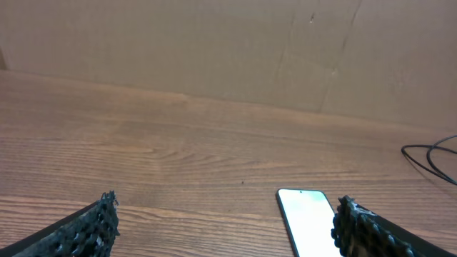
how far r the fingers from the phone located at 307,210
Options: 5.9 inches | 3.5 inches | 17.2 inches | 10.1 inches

10.1 inches

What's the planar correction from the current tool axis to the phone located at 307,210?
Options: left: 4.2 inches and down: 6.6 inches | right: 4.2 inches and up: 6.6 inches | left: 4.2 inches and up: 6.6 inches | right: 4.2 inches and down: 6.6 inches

right: 4.2 inches and down: 6.6 inches

